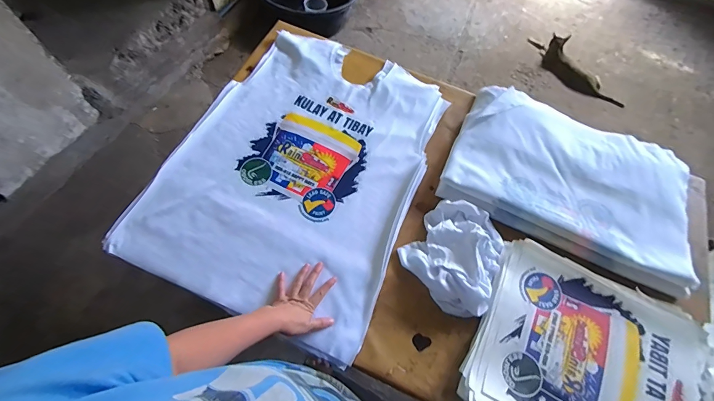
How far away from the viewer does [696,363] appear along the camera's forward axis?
0.686 meters

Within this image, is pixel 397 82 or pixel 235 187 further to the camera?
pixel 397 82

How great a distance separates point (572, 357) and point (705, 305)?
37.7 cm

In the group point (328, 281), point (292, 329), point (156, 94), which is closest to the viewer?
point (292, 329)

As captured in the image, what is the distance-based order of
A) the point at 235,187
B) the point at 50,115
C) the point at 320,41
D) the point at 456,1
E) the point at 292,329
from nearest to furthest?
the point at 292,329, the point at 235,187, the point at 320,41, the point at 50,115, the point at 456,1

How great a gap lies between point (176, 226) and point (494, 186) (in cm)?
69.0

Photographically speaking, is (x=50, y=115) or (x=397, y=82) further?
(x=50, y=115)

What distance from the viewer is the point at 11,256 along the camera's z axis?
4.592 feet

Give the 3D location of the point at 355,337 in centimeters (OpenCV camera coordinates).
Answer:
(-0.4, 25.7, 66.9)

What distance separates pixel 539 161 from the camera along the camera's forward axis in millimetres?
841

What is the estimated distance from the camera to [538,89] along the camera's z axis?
216.0 centimetres

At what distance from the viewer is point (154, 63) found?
1.803 m

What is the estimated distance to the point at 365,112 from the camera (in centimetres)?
90.9

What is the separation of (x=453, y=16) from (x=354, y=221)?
2187mm

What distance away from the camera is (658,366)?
0.676m

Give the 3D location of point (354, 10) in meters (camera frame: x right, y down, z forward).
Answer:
(-0.018, -1.245, 2.326)

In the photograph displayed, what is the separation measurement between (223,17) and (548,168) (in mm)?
2013

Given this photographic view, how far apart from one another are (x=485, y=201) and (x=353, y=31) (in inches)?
72.92

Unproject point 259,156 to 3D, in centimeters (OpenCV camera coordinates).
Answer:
(-22.8, -10.3, 82.8)

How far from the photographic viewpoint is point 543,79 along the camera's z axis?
2.203 m

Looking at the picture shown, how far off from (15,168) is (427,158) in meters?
1.687

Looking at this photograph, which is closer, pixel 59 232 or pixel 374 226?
pixel 374 226

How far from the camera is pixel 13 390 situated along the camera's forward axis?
7.08 inches
